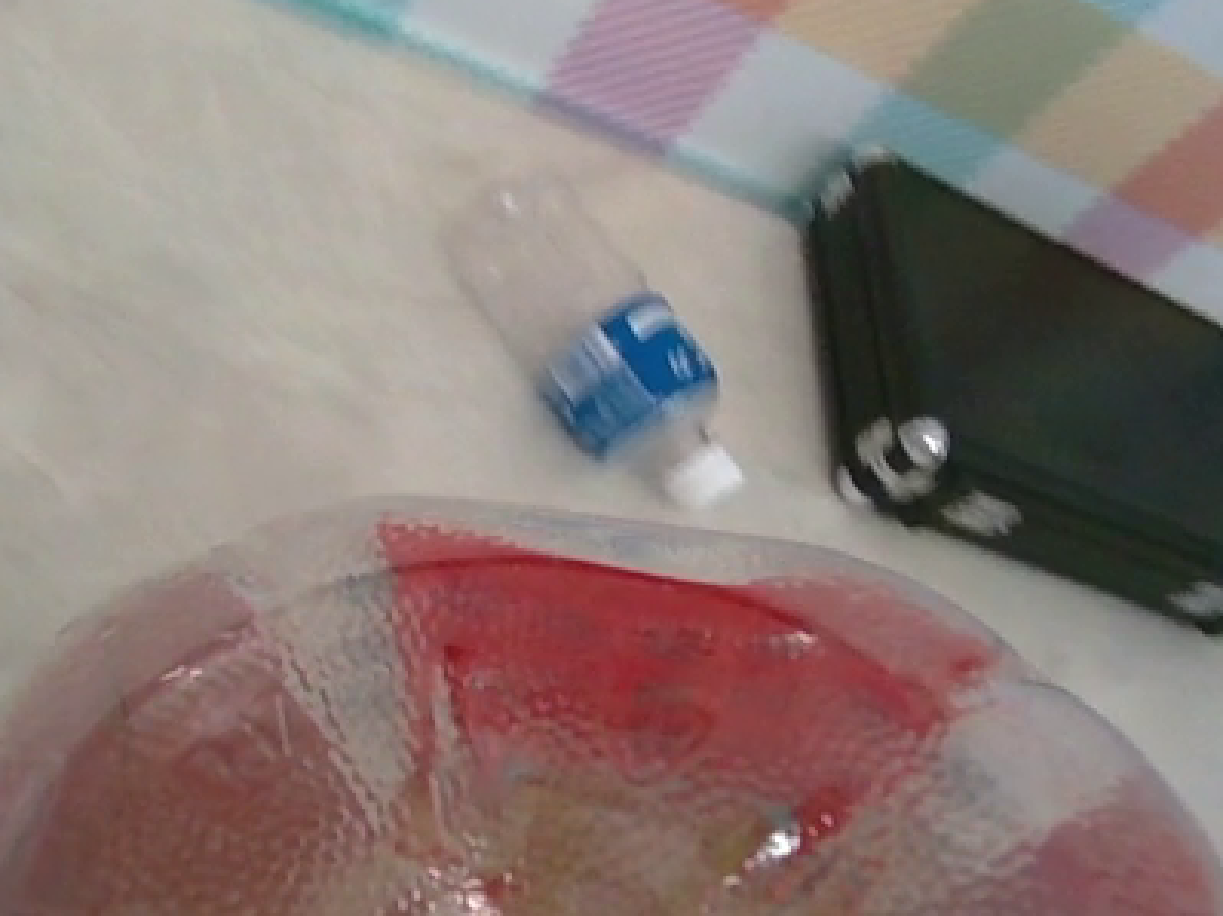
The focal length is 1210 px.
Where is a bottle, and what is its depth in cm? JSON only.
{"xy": [623, 375], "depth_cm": 49.4}
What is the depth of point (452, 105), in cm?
60.7
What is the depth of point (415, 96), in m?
0.597
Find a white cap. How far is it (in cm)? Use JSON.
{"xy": [703, 473], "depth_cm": 51.0}
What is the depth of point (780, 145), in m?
0.701
